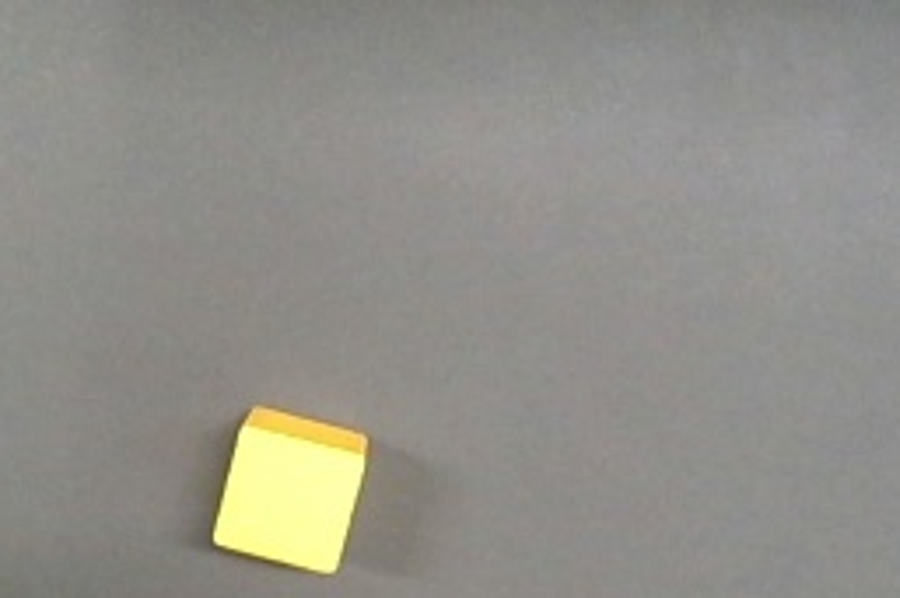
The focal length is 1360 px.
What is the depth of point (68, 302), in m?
0.570
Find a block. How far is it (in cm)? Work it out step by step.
Location: (299, 466)
Endpoints: (272, 561), (309, 422)
Span in the image = √((309 − 272)² + (561 − 422)²) = 144 px
Actual span ≈ 5.7 cm
Depth = focal length × actual span / span in the image = 1360 × 5.7 / 144 = 53.8 cm
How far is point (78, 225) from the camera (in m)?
0.565
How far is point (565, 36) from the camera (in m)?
0.551
